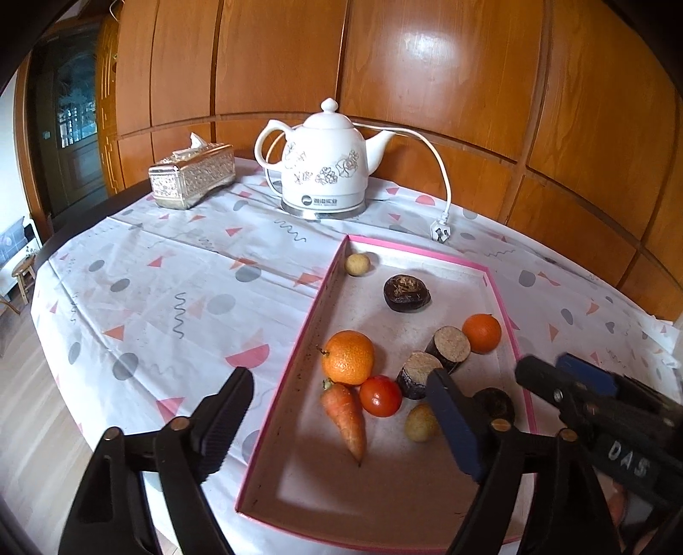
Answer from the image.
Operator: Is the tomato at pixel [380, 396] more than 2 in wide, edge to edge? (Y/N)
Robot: N
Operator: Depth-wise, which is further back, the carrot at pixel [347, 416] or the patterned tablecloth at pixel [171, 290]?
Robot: The patterned tablecloth
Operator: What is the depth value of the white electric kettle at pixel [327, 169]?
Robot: 14.0 in
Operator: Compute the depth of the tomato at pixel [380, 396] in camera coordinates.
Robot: 6.4 in
